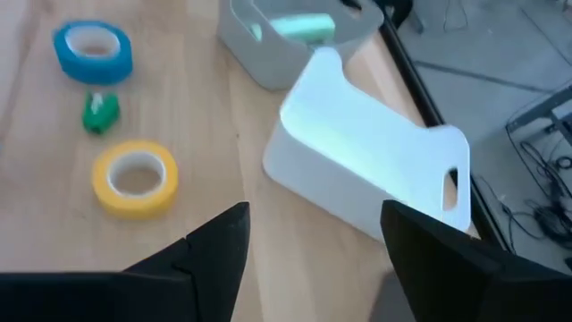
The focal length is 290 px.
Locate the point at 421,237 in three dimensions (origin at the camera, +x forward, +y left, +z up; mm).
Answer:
(79, -36, -20)

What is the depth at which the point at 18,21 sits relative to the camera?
11.04 inches

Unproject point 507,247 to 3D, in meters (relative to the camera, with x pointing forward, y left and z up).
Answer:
(0.348, -0.266, -0.102)

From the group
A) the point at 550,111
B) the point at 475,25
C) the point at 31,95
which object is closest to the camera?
the point at 31,95

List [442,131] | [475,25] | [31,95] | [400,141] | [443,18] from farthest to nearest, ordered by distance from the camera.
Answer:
[475,25] → [443,18] → [400,141] → [442,131] → [31,95]

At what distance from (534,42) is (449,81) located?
2379 millimetres

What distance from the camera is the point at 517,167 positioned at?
211.1 centimetres

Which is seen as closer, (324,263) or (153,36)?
(324,263)

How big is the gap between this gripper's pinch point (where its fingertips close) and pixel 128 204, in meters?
0.166

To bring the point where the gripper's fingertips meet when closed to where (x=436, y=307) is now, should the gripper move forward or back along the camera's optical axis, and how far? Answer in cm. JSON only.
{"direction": "back", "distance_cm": 3.6}

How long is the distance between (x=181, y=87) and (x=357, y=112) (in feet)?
0.658

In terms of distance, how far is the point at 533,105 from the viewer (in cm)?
274.4

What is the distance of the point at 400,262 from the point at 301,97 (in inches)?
9.75

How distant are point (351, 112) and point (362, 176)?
0.131 m

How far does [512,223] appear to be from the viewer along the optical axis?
70.04 inches

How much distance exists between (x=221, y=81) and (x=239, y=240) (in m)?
0.282

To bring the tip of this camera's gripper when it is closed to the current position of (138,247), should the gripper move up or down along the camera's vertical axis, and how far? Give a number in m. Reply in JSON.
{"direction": "down", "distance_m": 0.047}

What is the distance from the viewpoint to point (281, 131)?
237 mm

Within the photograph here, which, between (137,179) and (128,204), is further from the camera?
(137,179)

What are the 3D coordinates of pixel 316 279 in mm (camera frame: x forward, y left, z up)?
(263, -26, -106)

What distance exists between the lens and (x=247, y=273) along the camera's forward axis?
243 mm

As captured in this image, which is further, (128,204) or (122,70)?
(122,70)

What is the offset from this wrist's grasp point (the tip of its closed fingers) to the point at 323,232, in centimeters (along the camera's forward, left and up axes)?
(18.1, -2.6, -5.1)

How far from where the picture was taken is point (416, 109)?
1.505 feet

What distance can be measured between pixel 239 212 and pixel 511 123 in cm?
292.9

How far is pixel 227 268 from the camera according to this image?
0.257 feet

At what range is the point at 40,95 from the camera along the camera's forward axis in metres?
0.253
